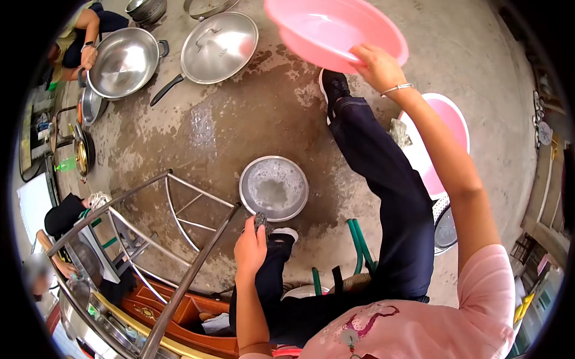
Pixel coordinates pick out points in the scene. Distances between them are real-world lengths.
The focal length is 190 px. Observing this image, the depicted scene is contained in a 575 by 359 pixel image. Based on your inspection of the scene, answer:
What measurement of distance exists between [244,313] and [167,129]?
0.781m

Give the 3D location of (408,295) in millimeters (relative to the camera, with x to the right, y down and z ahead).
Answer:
(289, 268, 350)

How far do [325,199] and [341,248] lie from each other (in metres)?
0.273

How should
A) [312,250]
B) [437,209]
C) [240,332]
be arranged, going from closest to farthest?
[240,332]
[437,209]
[312,250]

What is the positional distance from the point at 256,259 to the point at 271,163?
38.1cm

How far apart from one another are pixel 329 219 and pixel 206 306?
991mm

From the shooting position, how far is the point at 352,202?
735mm

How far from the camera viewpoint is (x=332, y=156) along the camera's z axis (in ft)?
2.185

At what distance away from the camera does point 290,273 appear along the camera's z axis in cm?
90.3

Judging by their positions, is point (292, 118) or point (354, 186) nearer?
point (292, 118)

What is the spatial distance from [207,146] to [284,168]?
33.7 cm

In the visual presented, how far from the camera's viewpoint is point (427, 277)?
0.347 m

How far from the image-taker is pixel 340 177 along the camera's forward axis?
698 mm

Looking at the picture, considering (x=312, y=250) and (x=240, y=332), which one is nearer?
(x=240, y=332)

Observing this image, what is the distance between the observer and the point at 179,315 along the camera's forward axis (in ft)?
2.506

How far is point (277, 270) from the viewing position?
55.8 centimetres

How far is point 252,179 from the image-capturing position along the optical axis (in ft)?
2.253

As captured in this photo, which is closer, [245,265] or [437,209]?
[245,265]

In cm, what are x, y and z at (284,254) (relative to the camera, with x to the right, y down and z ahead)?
(-4.0, 23.3, 65.2)

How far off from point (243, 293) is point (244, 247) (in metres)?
0.102

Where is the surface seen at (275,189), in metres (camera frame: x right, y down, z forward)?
(-0.074, -0.006, 0.697)

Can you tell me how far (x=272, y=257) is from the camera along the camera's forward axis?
22.92 inches

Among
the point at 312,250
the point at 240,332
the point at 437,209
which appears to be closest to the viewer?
the point at 240,332
